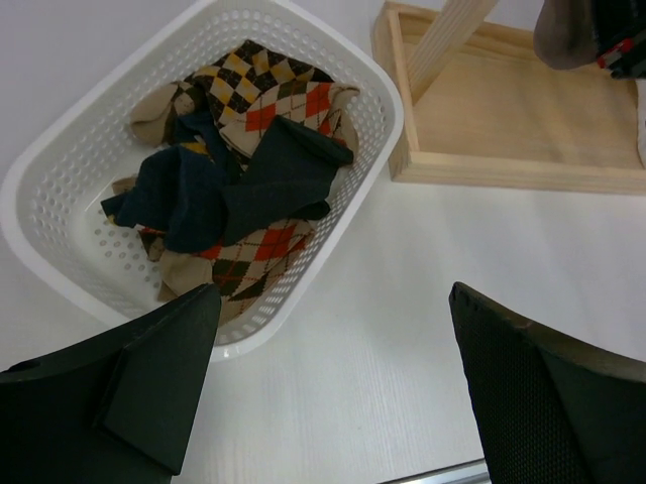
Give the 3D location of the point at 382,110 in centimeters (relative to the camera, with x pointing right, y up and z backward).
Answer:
(5.9, 14.6, -43.4)

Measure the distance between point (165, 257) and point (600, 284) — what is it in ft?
1.813

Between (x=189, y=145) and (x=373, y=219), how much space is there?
8.54 inches

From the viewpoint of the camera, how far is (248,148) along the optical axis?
1.298ft

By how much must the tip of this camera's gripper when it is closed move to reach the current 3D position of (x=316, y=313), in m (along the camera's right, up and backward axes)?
(-0.013, -0.054, -0.263)

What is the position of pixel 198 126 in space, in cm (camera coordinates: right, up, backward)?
(-12.9, 11.6, -39.1)

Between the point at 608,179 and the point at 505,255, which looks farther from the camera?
the point at 608,179

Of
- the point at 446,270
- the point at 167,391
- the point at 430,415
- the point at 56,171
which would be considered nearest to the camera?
the point at 167,391

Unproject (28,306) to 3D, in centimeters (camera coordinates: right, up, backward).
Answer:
(-26.2, -5.6, -34.1)

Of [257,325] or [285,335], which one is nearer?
[257,325]

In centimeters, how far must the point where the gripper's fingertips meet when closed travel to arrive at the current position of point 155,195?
23.6

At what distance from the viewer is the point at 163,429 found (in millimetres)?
103

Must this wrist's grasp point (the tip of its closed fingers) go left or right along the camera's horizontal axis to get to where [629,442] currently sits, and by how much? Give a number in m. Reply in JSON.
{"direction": "right", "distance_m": 0.045}

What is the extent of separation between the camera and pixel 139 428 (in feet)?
0.300

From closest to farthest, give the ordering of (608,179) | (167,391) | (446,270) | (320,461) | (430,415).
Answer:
(167,391)
(320,461)
(430,415)
(446,270)
(608,179)

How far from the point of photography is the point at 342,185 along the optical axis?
0.443 m

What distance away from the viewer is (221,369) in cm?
37.0

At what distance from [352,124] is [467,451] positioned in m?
0.383

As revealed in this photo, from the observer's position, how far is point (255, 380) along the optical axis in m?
0.375

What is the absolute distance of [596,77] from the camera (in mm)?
669

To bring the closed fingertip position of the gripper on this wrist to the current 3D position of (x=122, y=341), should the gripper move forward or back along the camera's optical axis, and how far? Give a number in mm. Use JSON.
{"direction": "back", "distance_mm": 58}

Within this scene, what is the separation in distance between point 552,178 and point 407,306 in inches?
10.79

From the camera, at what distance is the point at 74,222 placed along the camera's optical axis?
361 millimetres

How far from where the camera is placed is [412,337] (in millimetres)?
434

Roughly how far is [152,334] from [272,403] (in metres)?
0.305

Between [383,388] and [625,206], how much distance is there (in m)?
0.489

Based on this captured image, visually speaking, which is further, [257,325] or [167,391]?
[257,325]
